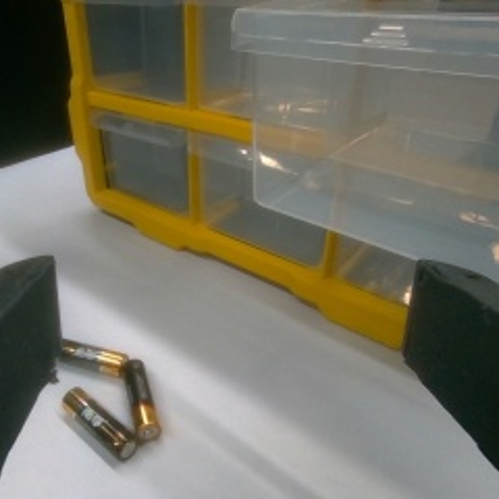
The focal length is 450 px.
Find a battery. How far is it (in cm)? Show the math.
Position in the image: (104, 427)
Endpoints: (69, 391), (132, 455)
Size in the image = √((132 − 69)² + (455 − 391)²) = 90 px
Real size ≈ 4.8 cm
Depth = focal length × real size ÷ size in the image = 450 × 4.8 ÷ 90 = 24.0 cm
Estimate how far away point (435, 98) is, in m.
0.13
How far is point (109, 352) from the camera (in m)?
0.27
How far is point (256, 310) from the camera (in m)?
0.32
